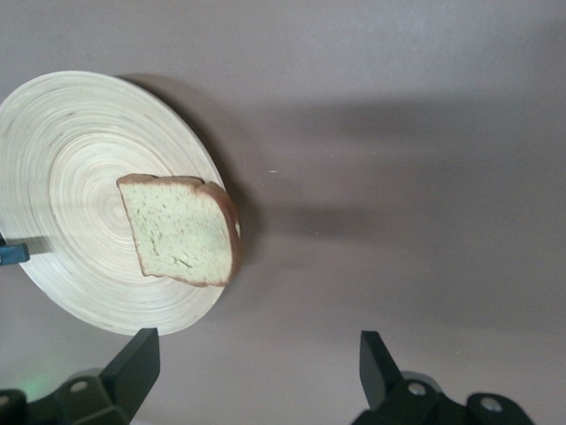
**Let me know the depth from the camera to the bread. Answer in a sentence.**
The picture puts the bread at a depth of 349mm.

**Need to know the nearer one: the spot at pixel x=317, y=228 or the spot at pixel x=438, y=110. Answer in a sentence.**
Comparing the spot at pixel x=317, y=228 with the spot at pixel x=438, y=110, the nearer to the camera is the spot at pixel x=438, y=110.

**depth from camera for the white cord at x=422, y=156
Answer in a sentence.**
The camera can't see the white cord from here.

